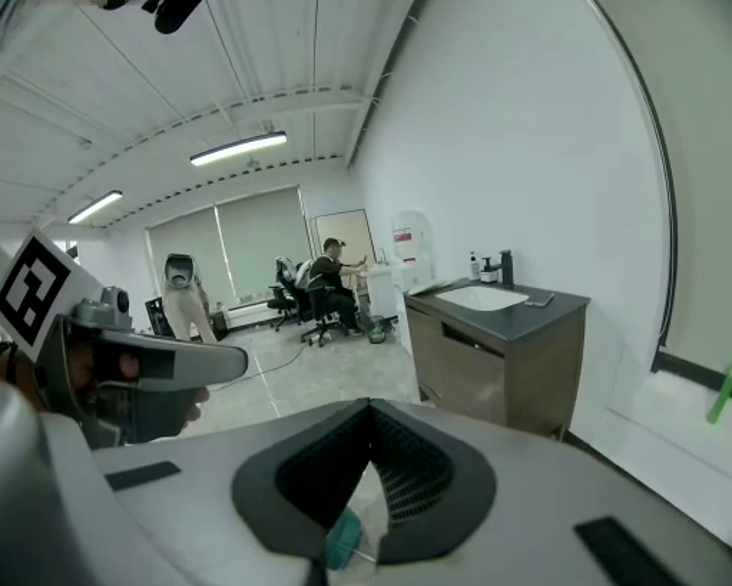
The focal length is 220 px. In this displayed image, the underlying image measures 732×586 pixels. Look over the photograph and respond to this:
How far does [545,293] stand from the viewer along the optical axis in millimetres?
767

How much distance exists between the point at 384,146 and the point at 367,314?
6.561 ft

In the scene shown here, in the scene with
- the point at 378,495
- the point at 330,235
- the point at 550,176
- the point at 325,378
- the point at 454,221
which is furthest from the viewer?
the point at 330,235

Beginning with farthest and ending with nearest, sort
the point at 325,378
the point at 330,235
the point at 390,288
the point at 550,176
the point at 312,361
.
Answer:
the point at 330,235
the point at 390,288
the point at 312,361
the point at 325,378
the point at 550,176

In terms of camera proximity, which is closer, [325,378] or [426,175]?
[426,175]

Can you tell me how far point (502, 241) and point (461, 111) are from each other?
2.608 ft

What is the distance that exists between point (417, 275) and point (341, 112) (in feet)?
7.803

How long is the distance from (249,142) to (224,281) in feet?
9.024

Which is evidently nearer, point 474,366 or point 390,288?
point 474,366

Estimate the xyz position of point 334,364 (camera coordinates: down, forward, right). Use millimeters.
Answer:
(720, 2111, -319)

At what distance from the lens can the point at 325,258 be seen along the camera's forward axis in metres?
2.667

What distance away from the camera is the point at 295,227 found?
3.942m

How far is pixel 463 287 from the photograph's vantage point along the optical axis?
3.810ft

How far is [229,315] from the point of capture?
3.967 m

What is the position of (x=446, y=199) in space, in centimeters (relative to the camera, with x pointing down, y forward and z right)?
(-65.2, 139.8, 55.6)

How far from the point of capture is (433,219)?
1.631m

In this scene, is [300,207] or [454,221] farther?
[300,207]

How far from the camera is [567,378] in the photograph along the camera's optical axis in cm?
64.1

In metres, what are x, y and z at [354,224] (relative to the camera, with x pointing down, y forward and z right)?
(-1.203, 3.700, -0.202)

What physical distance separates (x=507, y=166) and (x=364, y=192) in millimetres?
2909

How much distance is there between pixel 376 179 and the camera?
271.6cm

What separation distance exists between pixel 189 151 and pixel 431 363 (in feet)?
12.160

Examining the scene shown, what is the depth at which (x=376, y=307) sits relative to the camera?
2531 millimetres
